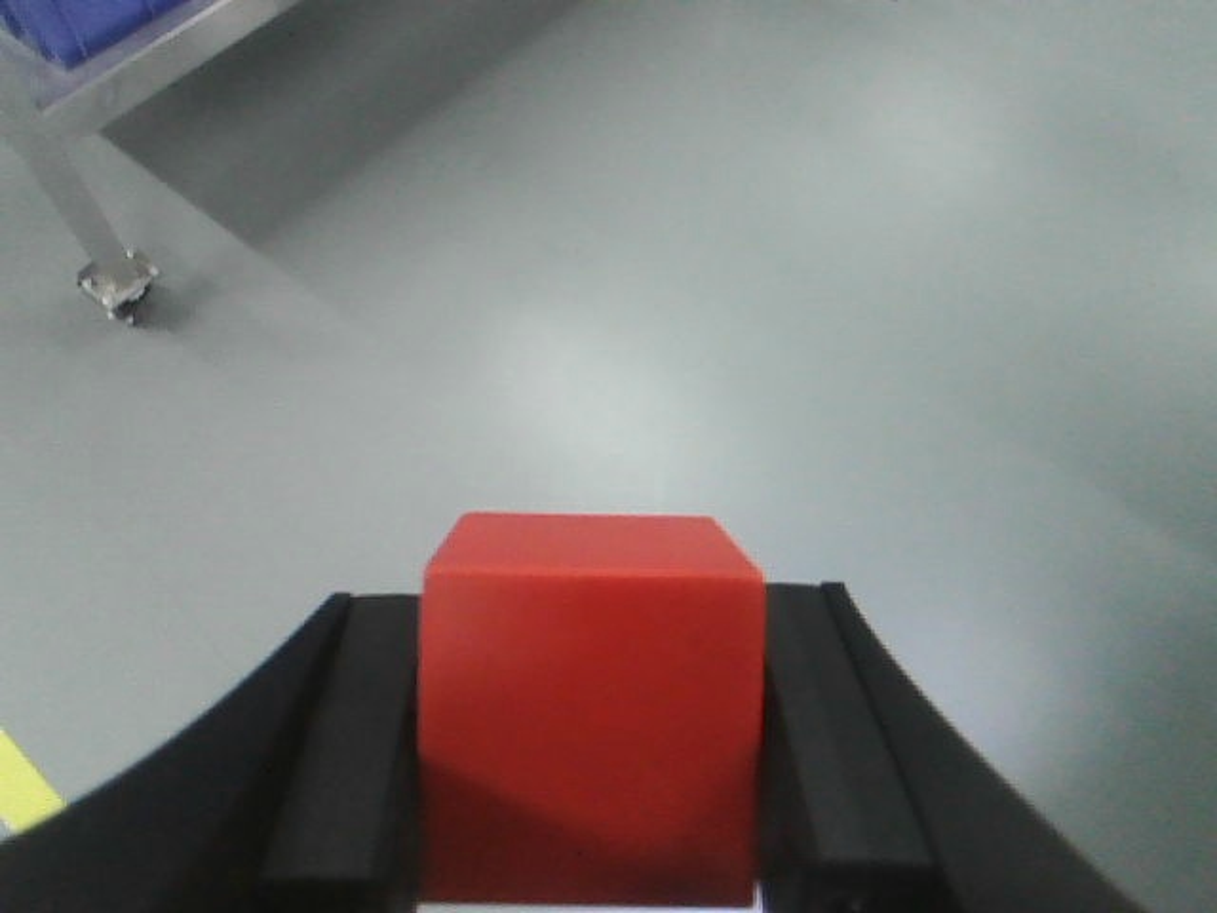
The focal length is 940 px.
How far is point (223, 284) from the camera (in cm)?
135.5
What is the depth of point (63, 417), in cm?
125.6
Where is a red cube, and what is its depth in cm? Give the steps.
Pixel: (594, 645)
Endpoints: (418, 706), (760, 712)
Span in the image = √((760 − 418)² + (712 − 706)²) = 342 px
True span ≈ 3.4 cm
Depth = focal length × true span / span in the image = 940 × 3.4 / 342 = 9.3 cm
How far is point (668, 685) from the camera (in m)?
0.10
